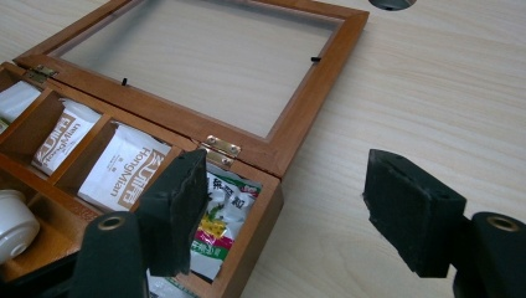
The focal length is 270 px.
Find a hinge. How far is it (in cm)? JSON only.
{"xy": [223, 152], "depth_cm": 16.0}
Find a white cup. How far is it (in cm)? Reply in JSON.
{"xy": [19, 224], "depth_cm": 17.9}
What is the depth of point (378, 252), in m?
0.175
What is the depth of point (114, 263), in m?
0.052
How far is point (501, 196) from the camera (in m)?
0.180
